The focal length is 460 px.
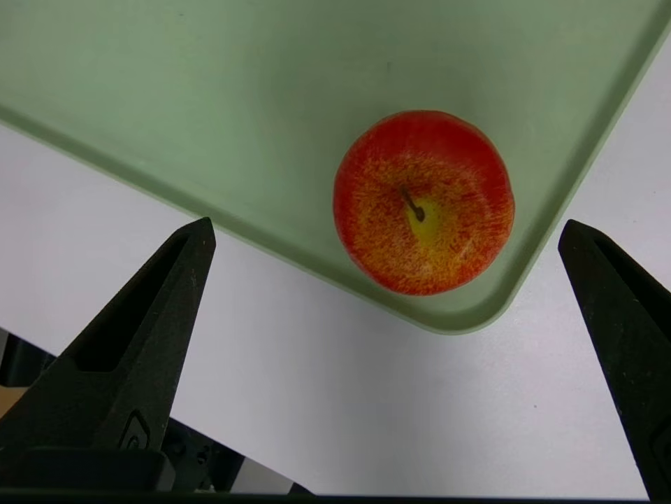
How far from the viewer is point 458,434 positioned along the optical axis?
26.9cm

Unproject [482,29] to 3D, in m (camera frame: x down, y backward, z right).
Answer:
(-0.108, -0.217, 0.071)

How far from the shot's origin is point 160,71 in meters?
0.254

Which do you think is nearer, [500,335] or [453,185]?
[453,185]

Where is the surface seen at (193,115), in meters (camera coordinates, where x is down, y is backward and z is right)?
(-0.076, -0.255, -0.079)

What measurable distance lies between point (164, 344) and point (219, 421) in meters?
0.237

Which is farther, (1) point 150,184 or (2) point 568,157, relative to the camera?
(1) point 150,184

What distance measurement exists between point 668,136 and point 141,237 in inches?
11.50

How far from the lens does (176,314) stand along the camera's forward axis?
94mm

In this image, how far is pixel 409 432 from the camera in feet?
0.903

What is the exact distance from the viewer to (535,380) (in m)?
0.252

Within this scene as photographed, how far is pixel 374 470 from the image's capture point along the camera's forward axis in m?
0.286

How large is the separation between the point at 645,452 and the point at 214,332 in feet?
0.803

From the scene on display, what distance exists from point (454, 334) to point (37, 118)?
10.90 inches

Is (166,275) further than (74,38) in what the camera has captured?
No

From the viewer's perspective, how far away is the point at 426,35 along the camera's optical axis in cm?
22.3

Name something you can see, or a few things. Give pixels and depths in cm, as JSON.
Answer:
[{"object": "apple", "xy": [425, 202], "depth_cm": 18.0}]

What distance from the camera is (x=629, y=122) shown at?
21.6 centimetres
